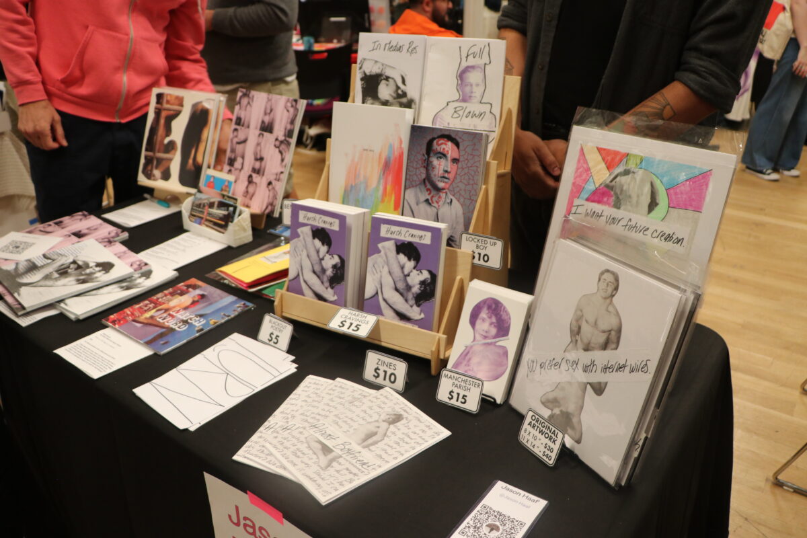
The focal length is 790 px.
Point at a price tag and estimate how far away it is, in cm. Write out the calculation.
Location: (541, 437)
Edges: (524, 415), (557, 460)
Apparent size = √((557 - 524)² + (460 - 415)²) = 56 px
Real size ≈ 7.8 cm
Distance = focal length × real size / apparent size = 790 × 7.8 / 56 = 110.0 cm
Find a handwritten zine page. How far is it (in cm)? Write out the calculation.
Location: (642, 200)
Edges: (561, 181), (719, 219)
Apparent size = √((719 - 561)² + (219 - 181)²) = 163 px
Real size ≈ 23.2 cm
Distance = focal length × real size / apparent size = 790 × 23.2 / 163 = 112.4 cm
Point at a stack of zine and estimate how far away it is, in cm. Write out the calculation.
Location: (602, 353)
Edges: (594, 469), (606, 257)
Apparent size = √((606 - 594)² + (469 - 257)²) = 212 px
Real size ≈ 29.1 cm
Distance = focal length × real size / apparent size = 790 × 29.1 / 212 = 108.4 cm
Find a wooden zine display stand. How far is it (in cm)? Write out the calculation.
Location: (453, 257)
Edges: (368, 341), (519, 77)
Apparent size = √((519 - 368)² + (341 - 77)²) = 304 px
Real size ≈ 50.5 cm
Distance = focal length × real size / apparent size = 790 × 50.5 / 304 = 131.2 cm
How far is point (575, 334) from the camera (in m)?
1.121
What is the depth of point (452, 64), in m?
1.399
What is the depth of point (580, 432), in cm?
109.8
